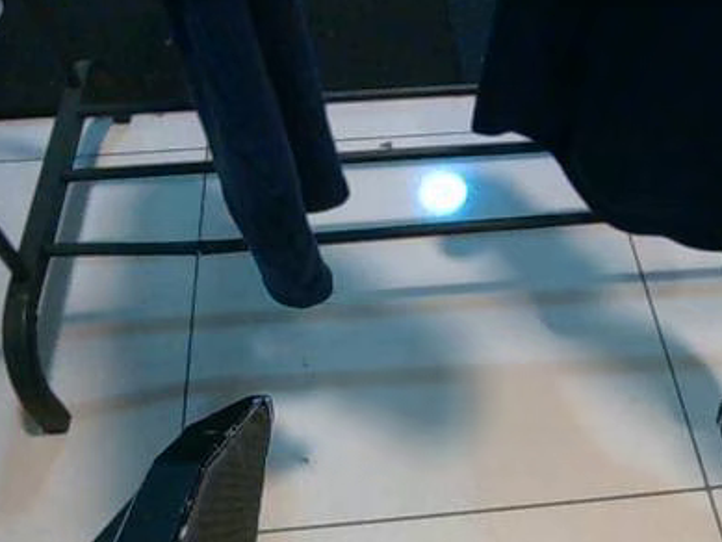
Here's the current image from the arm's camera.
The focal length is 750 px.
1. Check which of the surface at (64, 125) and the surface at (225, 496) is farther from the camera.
The surface at (64, 125).
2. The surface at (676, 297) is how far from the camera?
90.1 cm.
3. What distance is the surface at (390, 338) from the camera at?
87.9 cm.
